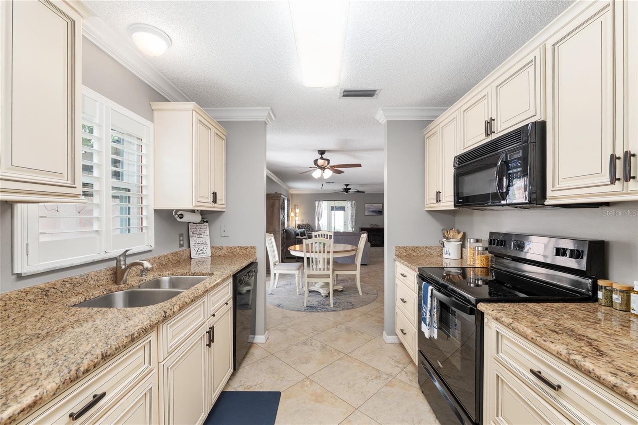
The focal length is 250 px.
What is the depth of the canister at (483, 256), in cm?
207.5
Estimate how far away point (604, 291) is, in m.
1.14
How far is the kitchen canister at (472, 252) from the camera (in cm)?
216.5
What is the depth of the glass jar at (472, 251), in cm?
216.5
